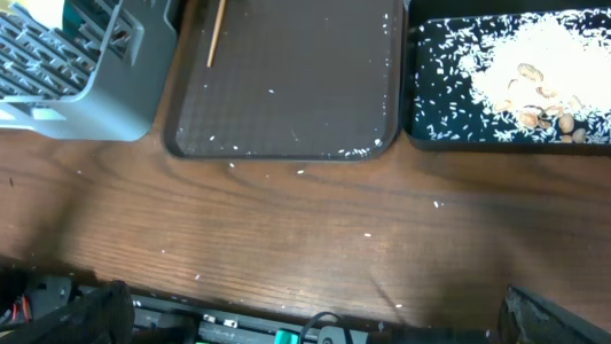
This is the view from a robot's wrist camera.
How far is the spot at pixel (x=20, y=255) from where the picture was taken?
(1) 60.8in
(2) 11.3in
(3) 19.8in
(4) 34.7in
3

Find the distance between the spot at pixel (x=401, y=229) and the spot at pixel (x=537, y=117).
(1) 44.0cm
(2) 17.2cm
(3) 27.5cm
2

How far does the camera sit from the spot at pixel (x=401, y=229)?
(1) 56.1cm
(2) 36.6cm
2

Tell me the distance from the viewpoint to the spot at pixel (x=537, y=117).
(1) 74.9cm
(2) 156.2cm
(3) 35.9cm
3

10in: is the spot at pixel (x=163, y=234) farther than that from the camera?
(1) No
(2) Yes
2

